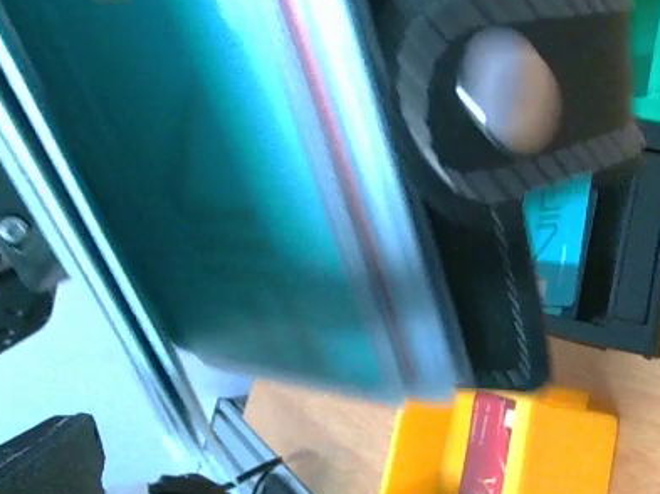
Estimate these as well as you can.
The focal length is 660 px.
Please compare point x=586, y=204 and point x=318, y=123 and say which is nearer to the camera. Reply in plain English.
Point x=318, y=123, by the look of it.
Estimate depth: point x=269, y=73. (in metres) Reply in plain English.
Around 0.07 m.
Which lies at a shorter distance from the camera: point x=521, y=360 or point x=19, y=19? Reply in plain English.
It's point x=521, y=360.
